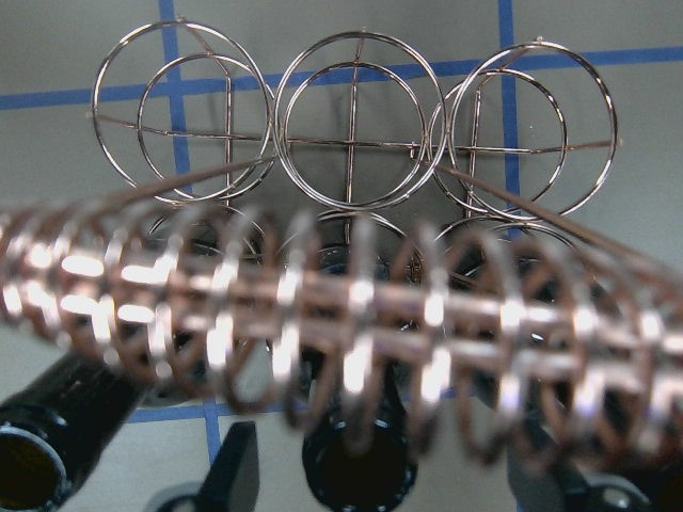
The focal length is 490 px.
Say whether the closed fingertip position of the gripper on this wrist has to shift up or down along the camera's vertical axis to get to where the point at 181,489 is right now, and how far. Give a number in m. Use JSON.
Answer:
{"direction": "down", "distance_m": 0.124}

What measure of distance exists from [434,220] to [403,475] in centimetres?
26.3

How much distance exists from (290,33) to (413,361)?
12.11 inches

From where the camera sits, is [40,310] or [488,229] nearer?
[40,310]

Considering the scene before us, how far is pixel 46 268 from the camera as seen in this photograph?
0.108 m

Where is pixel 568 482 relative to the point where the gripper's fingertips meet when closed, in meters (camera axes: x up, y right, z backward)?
(0.007, 0.040, 0.047)

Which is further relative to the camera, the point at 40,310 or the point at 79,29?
the point at 79,29

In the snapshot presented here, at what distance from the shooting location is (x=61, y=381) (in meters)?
0.126

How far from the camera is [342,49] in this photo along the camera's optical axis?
1.131ft

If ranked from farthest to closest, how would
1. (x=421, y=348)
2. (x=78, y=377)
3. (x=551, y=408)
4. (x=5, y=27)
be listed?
(x=5, y=27)
(x=551, y=408)
(x=78, y=377)
(x=421, y=348)

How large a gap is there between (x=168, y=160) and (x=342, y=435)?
29.1cm

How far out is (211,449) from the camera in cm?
38.0

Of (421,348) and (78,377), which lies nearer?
(421,348)

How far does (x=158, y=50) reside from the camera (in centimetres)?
34.2

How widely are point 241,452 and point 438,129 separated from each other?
0.920 ft

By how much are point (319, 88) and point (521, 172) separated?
0.517ft

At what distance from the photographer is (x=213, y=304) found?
99 millimetres

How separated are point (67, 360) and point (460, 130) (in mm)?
293

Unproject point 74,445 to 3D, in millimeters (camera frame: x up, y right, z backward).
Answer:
(-45, -64, -115)

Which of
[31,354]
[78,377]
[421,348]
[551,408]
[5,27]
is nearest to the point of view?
[421,348]

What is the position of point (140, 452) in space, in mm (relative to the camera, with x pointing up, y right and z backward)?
(-154, -160, -379)

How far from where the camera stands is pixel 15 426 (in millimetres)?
109

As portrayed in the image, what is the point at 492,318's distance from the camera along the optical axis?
0.099 metres

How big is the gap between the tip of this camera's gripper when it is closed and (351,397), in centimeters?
7.5

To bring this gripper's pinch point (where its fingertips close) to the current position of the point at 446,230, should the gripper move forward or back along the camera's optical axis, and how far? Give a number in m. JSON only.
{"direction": "forward", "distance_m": 0.197}

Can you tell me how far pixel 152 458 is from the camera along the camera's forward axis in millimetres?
380

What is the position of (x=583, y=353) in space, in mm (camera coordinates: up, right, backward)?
(-20, 47, -99)
